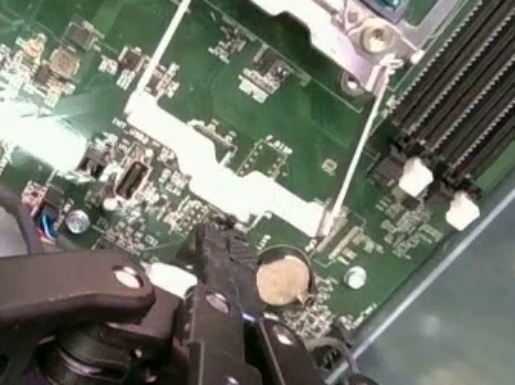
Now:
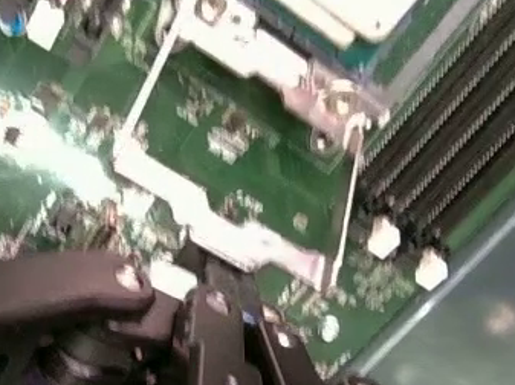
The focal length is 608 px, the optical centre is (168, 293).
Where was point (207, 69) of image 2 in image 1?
[238, 5]
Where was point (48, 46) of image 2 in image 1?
out of view
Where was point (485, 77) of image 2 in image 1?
out of view
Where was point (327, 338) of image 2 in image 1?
[354, 285]
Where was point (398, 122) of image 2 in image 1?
[430, 59]
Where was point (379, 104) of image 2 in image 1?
[412, 41]
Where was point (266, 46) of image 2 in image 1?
out of view
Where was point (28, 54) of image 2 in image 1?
out of view
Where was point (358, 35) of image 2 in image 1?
out of view
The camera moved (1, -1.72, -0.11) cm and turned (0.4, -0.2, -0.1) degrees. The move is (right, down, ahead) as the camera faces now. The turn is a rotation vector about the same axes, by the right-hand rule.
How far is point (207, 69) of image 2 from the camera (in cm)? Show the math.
Match in image 1: (238, 5)
Lens distortion: small
Without the rotation = (238, 5) rotated by (-0.4, 0.2, 0.1) degrees = (240, 10)
Shift in y = 10 - 69 = -59 px
Pixels from centre = 10 - 293 = -283 px
Depth = (focal length * move down - pixels from centre * move ahead) / shift = (608 * (-1.72) - (-283) * (-0.11)) / (-59) = (-1045.76 - 31.13) / (-59) = -1076.89 / (-59) = 18.3 cm
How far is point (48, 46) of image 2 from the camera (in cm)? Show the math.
Match in image 1: out of view, so can't triangulate
Depth ~ 15.5 cm
